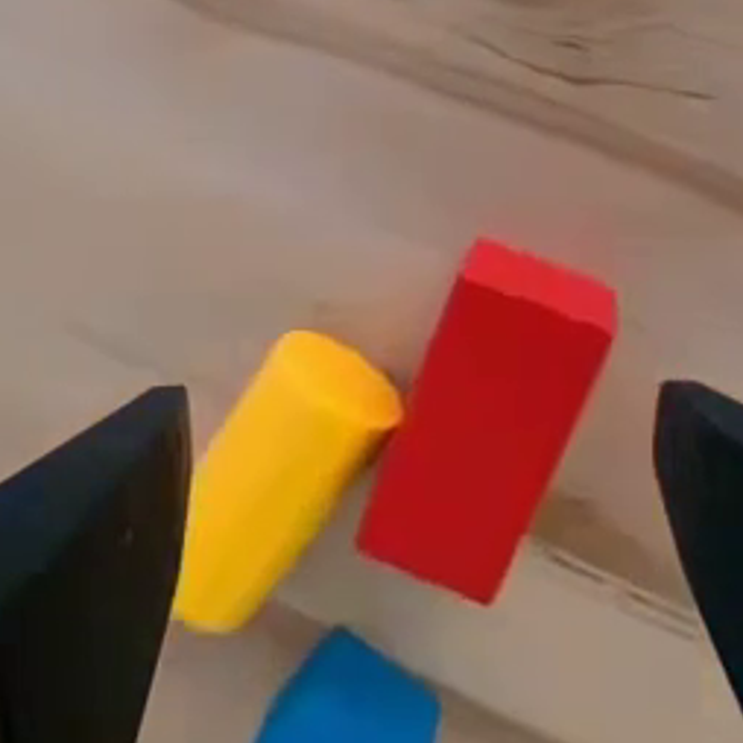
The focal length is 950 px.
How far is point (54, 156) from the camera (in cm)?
21.3
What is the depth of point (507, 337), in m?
0.168
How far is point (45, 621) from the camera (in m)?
0.067
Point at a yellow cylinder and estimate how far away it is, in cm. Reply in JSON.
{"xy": [276, 475], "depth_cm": 18.6}
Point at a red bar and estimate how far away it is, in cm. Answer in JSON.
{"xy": [487, 419], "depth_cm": 17.3}
